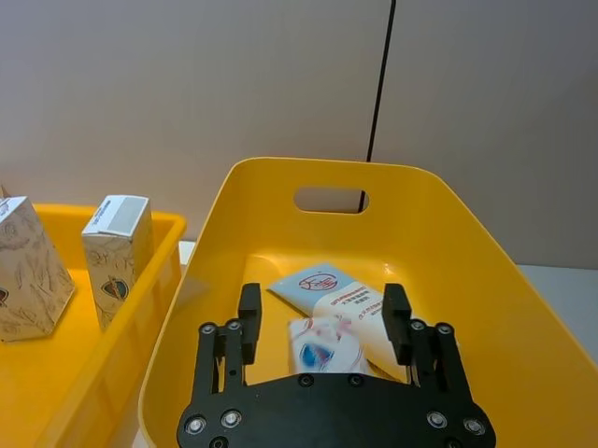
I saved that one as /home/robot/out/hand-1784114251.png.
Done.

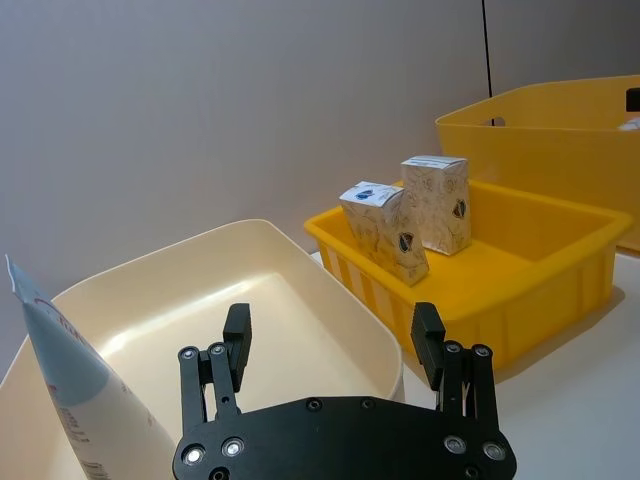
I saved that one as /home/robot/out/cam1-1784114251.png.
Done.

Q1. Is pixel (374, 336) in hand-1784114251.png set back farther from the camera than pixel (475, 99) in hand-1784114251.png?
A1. No

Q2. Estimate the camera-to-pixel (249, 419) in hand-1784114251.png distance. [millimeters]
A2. 107 millimeters

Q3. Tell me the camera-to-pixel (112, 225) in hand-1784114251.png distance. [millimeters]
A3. 267 millimeters

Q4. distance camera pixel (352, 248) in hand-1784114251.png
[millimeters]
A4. 422 millimeters

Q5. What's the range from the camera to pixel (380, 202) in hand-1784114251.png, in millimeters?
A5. 394 millimeters

